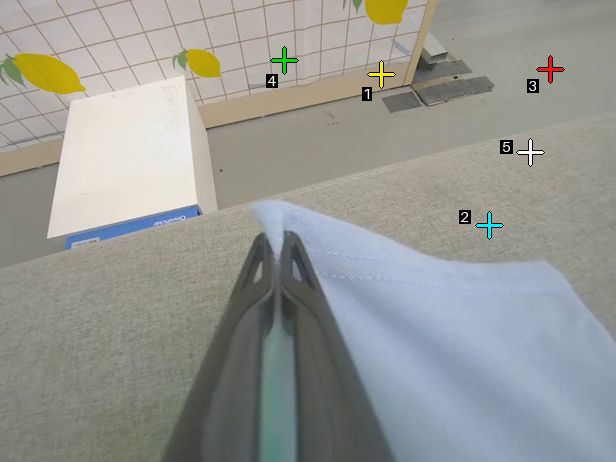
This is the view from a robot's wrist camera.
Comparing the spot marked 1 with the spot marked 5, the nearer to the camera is the spot marked 5.
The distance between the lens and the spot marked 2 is sixteen centimetres.
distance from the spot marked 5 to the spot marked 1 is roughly fifty-seven centimetres
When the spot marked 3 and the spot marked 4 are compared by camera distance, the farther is the spot marked 3.
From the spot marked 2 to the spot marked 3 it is eighty-six centimetres.
